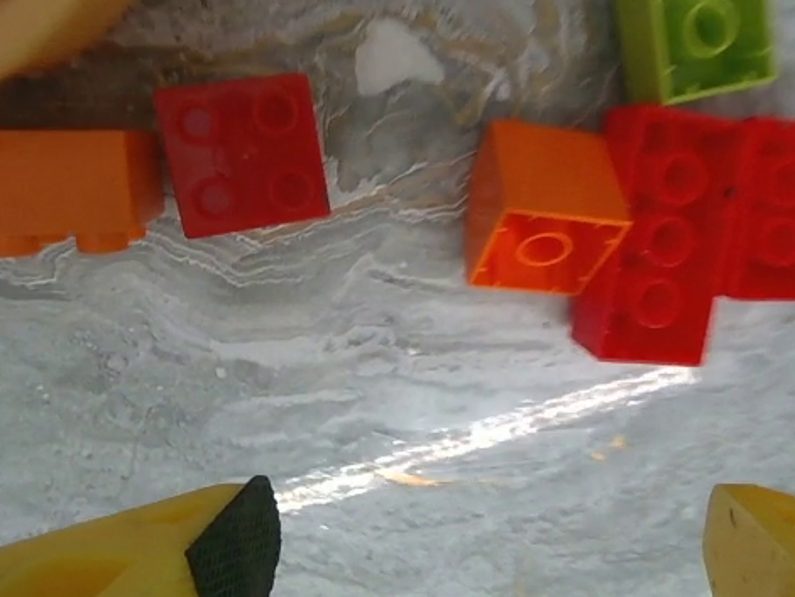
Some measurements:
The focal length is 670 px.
Getting the TCP in line with the tipped orange brick at (543, 205) takes 1.3 cm to the right and 2.1 cm up.
Only counting the approach direction, the orange bar is forward of the fingertip plane by 4.6 cm.
Relative to the end effector, the green square brick at (699, 24) falls on the right.
To line the gripper up with the red square brick at (242, 154), it needs to move 5.2 cm to the left.
In the pointing direction, the distance still to close between the jaws and the green square brick at (699, 24) is 10.6 cm.
Depth-wise, along the approach, the tipped orange brick at (543, 205) lies in front of the fingers by 7.2 cm.
Along the camera's viewing axis, the red square brick at (242, 154) is 14.0 cm out.
The TCP, moving up or down in the tool frame to center on the green square brick at (699, 24), needs to go 5.7 cm up.
